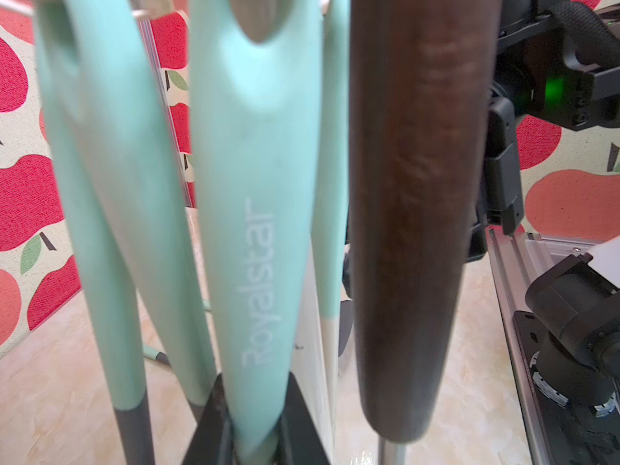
Operator: How long would a straight line from the spatula at (x=257, y=173) to the spot at (x=588, y=221) be?
A) 51 centimeters
B) 77 centimeters
Robot: B
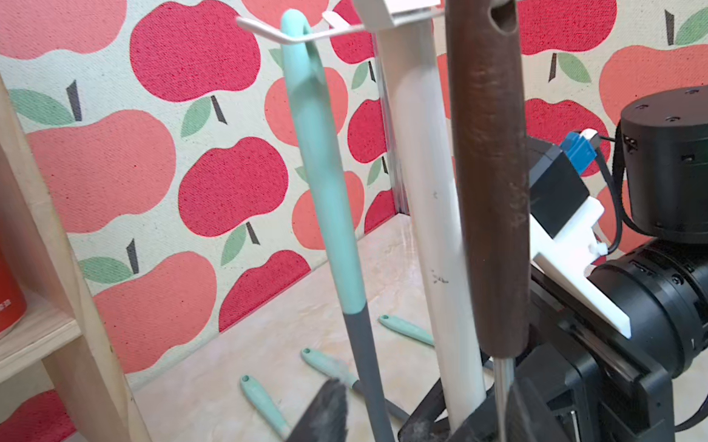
Operator: How long would a straight line from the teal-handled spatula at (x=320, y=162) to the brown-handled spatula at (x=483, y=125) be?
A) 20 centimeters
B) 11 centimeters
C) 4 centimeters
D) 7 centimeters
Robot: D
